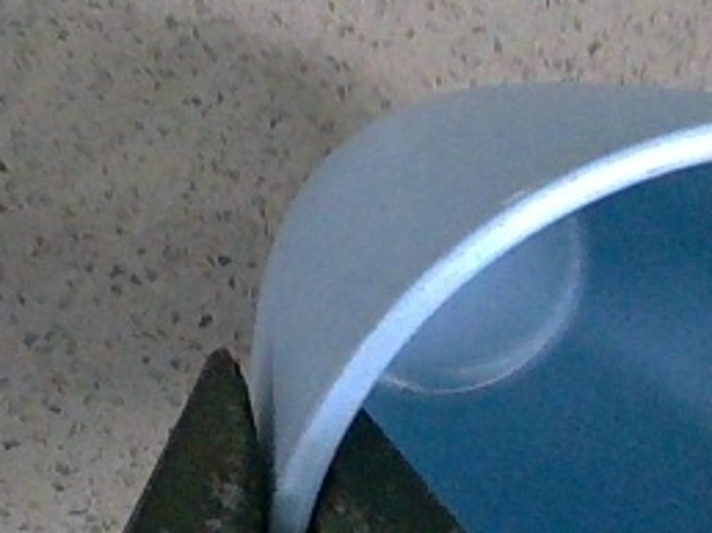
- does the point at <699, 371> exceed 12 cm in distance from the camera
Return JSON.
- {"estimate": true}
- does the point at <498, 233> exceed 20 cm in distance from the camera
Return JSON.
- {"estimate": false}
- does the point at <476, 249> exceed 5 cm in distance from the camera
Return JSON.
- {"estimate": true}
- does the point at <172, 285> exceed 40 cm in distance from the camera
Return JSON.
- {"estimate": false}
